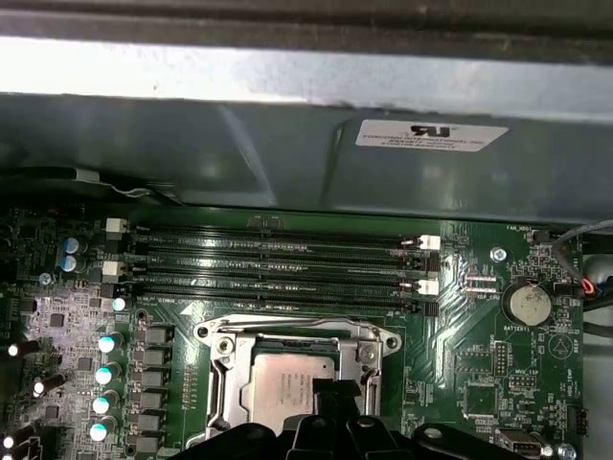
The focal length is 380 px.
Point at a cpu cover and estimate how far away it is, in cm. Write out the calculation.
Position in the image: (231, 379)
Endpoints: (210, 377), (382, 364)
Apparent span = √((382 - 210)² + (377 - 364)²) = 172 px
Physical span ≈ 8.3 cm
Distance from the camera = focal length × physical span / apparent span = 380 × 8.3 / 172 = 18.3 cm
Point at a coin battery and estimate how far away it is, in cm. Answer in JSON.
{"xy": [526, 305], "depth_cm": 18.4}
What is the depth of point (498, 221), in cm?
18.5
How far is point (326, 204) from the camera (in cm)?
17.8
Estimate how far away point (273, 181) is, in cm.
13.8
